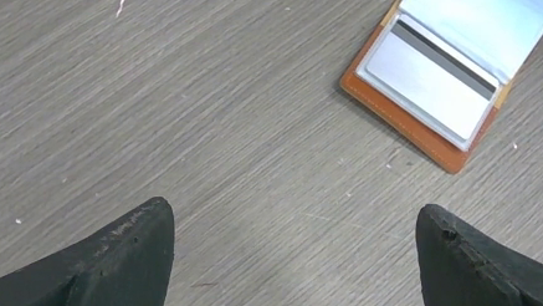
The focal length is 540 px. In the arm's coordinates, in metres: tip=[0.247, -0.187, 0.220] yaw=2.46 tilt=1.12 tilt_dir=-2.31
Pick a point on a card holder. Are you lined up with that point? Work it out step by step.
Card holder: at (442, 136)
Where the gripper would land, going straight down: (259, 247)
Offset right in the image ≈ 0.122 m
Offset up in the image ≈ 0.073 m
Image right, in the arm's axes = (cos(yaw), sin(yaw)) = (cos(2.46), sin(2.46)) = (-0.777, 0.630)
Image up, in the arm's axes = (-sin(yaw), cos(yaw)) = (-0.630, -0.777)
Move = offset right × image right + offset up × image up = 0.122 × (-0.777, 0.630) + 0.073 × (-0.630, -0.777) = (-0.141, 0.020) m
New position = tip + move = (0.247, -0.187) + (-0.141, 0.020) = (0.106, -0.167) m
Distance to move = √((-0.141)² + 0.020²) = 0.142 m
Lined up (within 0.02 m)? 0.142 ≥ 0.02, so no
